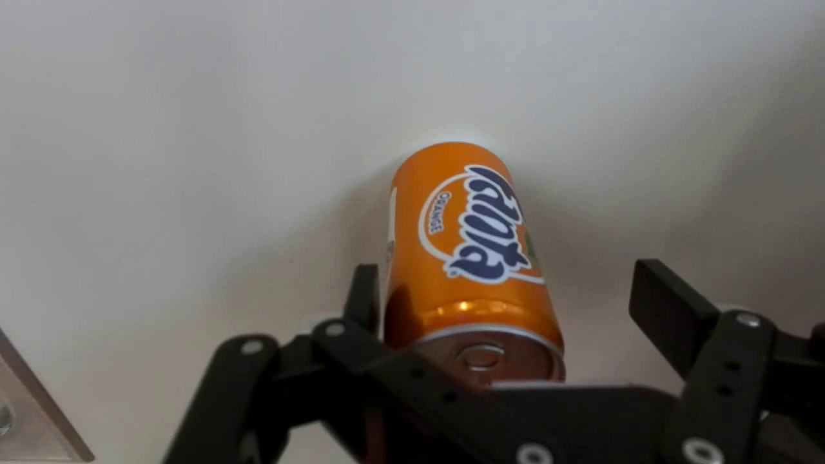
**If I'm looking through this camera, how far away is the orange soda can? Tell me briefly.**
Roughly 13.9 cm from the viewpoint.

